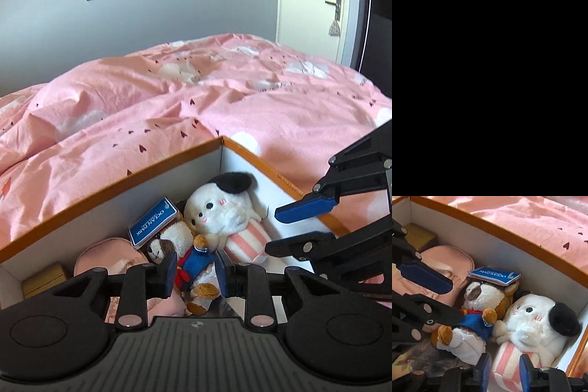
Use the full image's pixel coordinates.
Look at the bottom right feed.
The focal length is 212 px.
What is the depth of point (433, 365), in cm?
21.9
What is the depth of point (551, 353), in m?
0.211
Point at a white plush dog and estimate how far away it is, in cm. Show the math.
Position in the image: (537, 321)
Edge pixels: (493, 376), (560, 303)
Size in pixels = √((560 - 493)² + (376 - 303)²) = 99 px
Actual size ≈ 10.2 cm
Distance from the camera = focal length × actual size / size in pixels = 212 × 10.2 / 99 = 21.8 cm
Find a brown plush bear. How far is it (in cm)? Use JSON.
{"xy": [475, 315], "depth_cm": 22.8}
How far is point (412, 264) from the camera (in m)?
0.152
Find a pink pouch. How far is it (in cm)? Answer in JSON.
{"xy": [450, 262], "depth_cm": 25.6}
